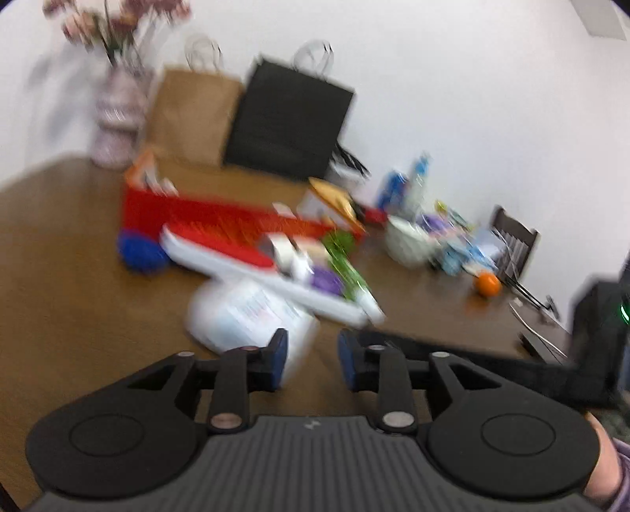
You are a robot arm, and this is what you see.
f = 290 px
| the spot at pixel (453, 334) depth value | 0.374 meters |
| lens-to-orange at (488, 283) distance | 0.587 meters |
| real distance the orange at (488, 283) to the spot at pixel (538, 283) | 1.091 meters |
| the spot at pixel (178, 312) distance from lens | 0.234 meters |
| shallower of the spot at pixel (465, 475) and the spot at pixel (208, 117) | the spot at pixel (465, 475) |
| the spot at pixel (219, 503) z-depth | 0.035 meters |
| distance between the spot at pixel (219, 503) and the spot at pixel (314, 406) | 0.173 meters |
